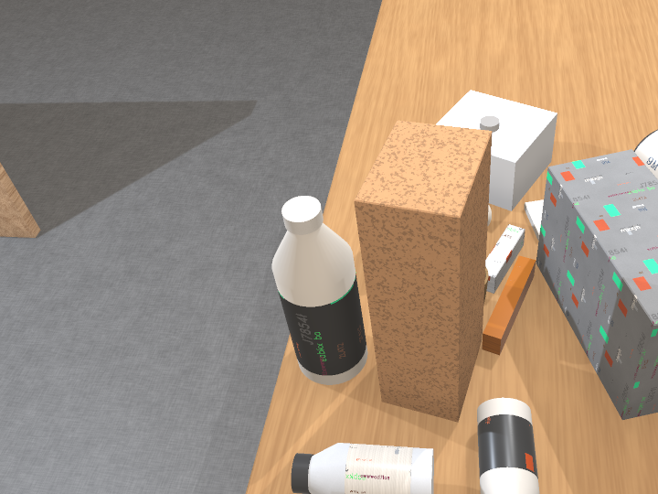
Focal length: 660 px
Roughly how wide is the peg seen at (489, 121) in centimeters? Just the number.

2.1

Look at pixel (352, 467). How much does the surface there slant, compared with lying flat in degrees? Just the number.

9

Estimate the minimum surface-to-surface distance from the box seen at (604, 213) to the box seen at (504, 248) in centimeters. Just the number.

2.0

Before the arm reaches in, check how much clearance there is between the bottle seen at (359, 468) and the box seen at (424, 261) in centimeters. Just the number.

4.5

